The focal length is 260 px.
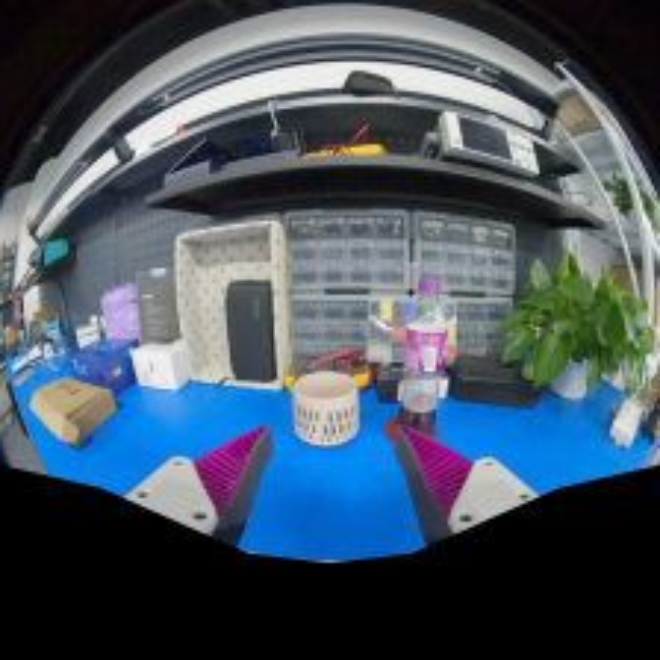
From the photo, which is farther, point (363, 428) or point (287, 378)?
point (287, 378)

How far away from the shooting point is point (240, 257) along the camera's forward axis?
554 mm

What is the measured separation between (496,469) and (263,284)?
48.2 cm

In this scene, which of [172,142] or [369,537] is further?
[172,142]

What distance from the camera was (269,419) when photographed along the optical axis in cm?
42.3

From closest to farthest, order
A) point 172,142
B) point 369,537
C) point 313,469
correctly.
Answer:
point 369,537 → point 313,469 → point 172,142

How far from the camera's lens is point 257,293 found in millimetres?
490

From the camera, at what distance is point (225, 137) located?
52.2 centimetres

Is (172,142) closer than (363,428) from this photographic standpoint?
No

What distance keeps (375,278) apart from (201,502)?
0.534m

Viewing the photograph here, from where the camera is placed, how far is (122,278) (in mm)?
799

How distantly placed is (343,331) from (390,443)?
0.963ft

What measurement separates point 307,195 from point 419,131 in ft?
1.246

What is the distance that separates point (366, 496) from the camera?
25.8 centimetres

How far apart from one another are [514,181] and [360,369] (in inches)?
20.15

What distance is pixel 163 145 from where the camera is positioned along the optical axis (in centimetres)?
46.1

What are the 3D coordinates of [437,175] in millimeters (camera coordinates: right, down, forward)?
(197, -284, 384)

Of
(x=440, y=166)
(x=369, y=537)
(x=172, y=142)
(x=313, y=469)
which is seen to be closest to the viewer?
(x=369, y=537)

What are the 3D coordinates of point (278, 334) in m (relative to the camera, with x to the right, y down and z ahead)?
(-0.104, 0.010, 0.502)

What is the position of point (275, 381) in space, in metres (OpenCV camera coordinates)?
(-0.121, 0.114, 0.545)

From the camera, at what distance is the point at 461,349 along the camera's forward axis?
1.869ft

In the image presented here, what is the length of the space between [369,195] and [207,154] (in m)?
0.455

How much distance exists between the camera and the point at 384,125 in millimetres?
516
